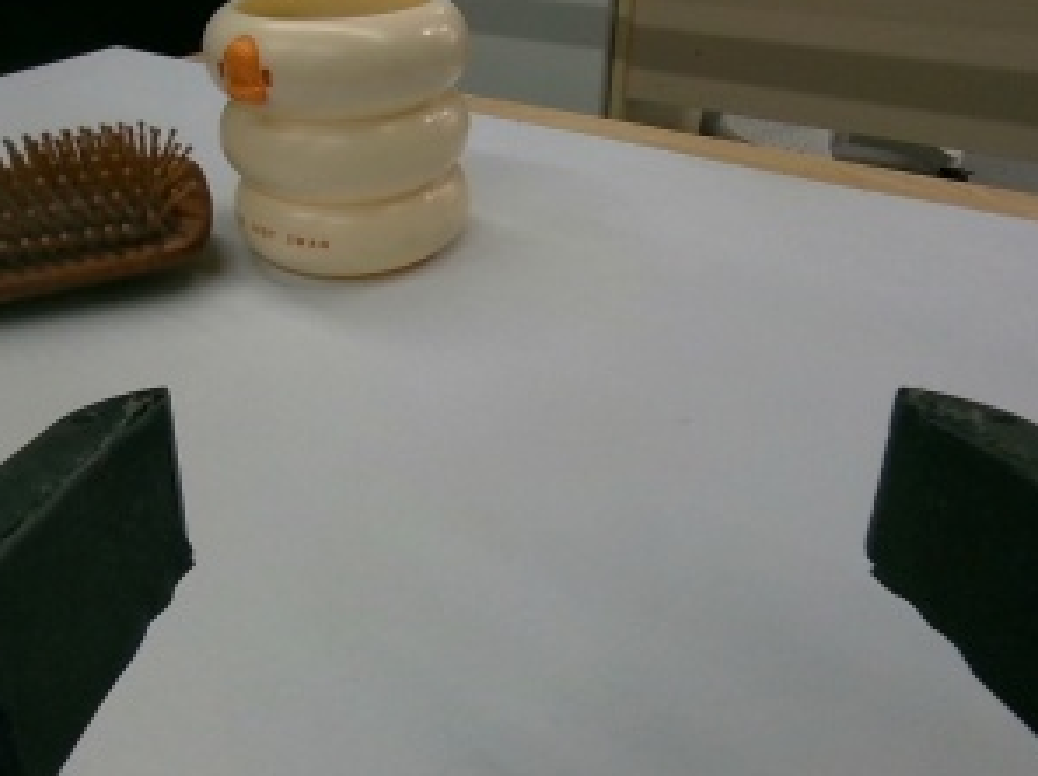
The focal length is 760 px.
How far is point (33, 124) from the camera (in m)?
0.497
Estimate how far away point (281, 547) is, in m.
0.205
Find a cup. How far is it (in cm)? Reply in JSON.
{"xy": [337, 57], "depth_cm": 26.3}
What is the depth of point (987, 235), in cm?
33.9
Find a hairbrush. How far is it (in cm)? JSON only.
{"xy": [43, 214], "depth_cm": 30.2}
